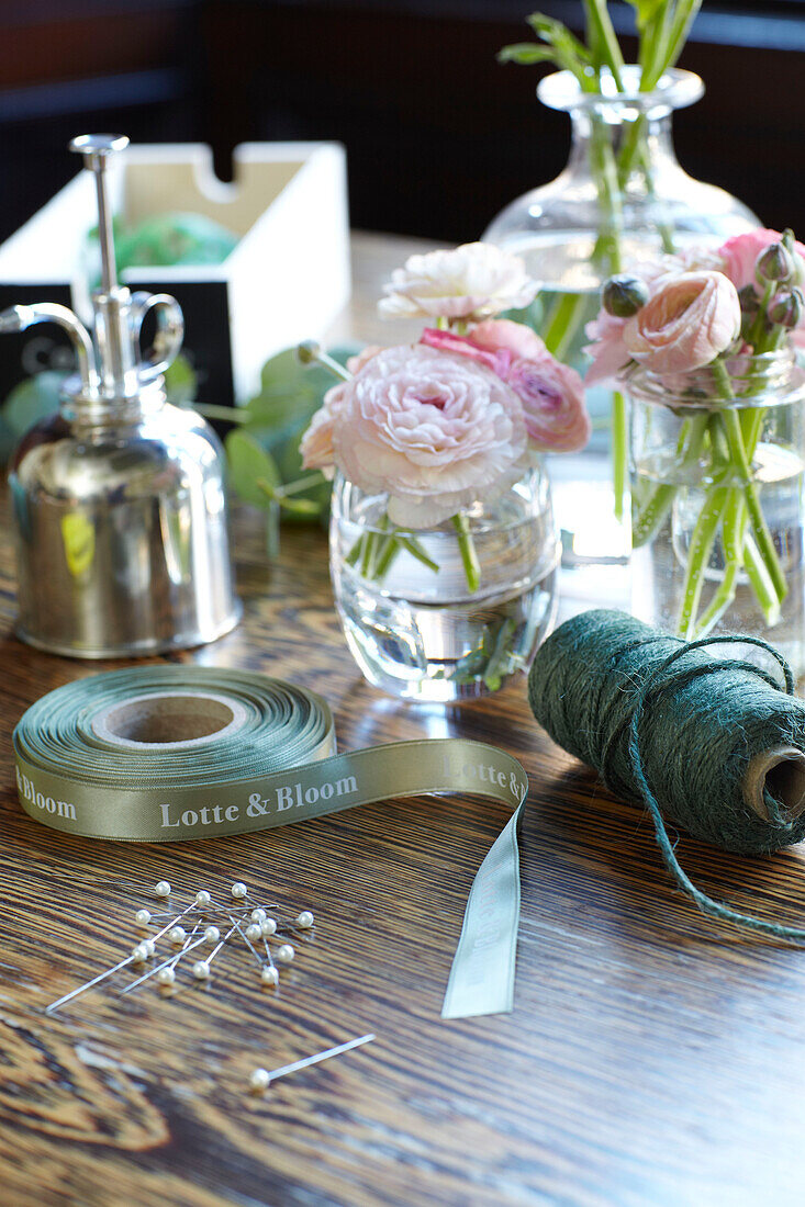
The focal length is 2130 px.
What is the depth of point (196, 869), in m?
0.596
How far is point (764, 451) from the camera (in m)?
0.647
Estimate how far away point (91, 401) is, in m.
0.703
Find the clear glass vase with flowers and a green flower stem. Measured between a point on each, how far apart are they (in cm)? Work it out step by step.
Clear glass vase with flowers: pixel (446, 483), depth ≈ 61.0 cm
Green flower stem: pixel (746, 474), depth ≈ 63.5 cm
Offset across the image ≈ 9.0 cm
Depth offset = 63.5 − 61.0 = 2.5 cm
Total distance = √(offset across the image² + depth offset²) = √(9.0² + 2.5²) = 9.3 cm
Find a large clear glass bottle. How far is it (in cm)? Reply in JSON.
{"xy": [592, 246], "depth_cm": 74.7}
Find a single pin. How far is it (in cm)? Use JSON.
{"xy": [272, 1075], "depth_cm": 52.0}
